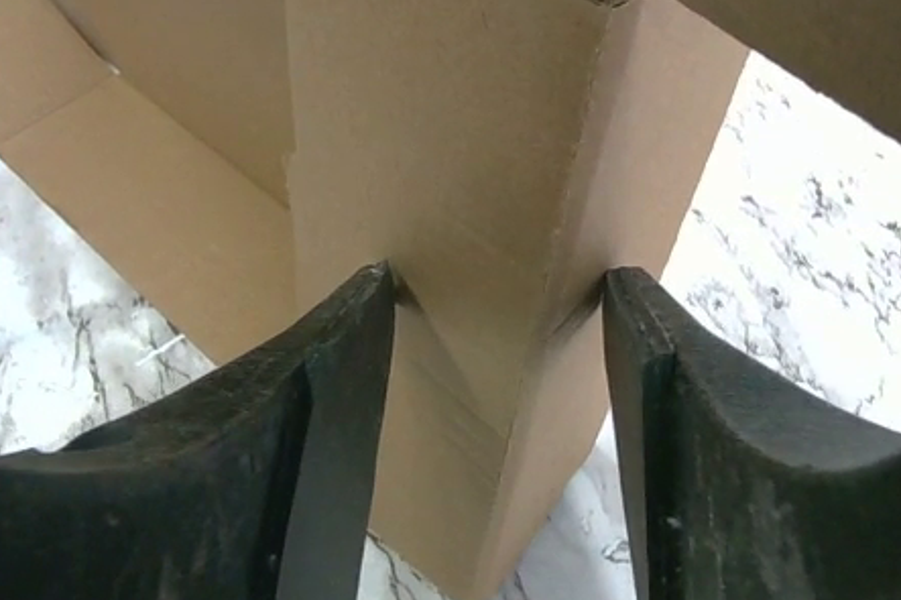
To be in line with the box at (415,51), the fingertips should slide 1 cm to the left.
